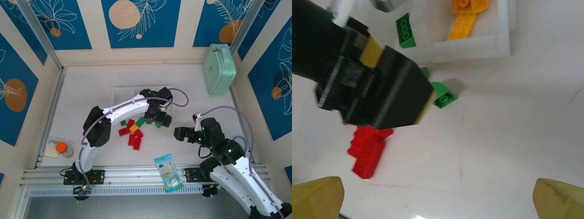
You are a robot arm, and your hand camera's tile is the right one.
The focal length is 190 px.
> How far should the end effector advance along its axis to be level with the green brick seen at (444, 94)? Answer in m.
Roughly 0.193 metres
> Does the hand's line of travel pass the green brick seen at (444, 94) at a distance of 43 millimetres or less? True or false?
True
